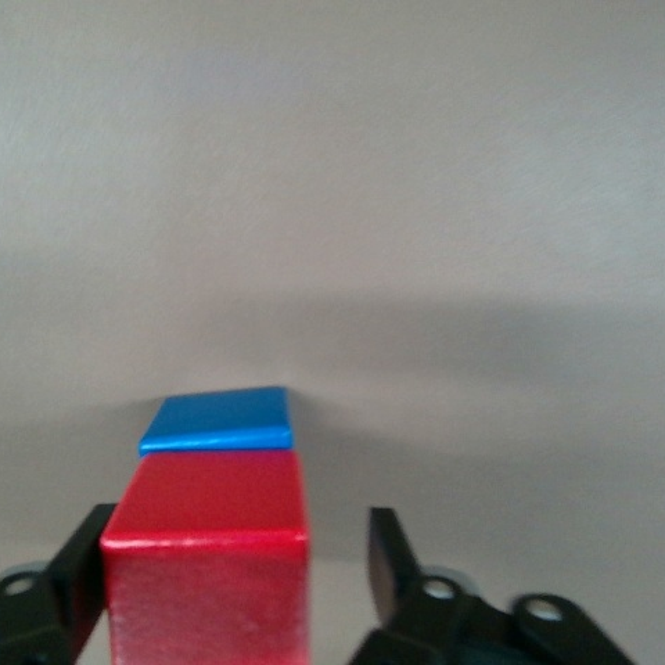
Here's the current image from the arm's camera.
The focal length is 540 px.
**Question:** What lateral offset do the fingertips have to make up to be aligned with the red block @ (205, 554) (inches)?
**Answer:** Best guess: 0.3 in to the left.

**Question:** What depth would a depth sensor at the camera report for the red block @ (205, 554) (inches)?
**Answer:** Approximately 4.9 in.

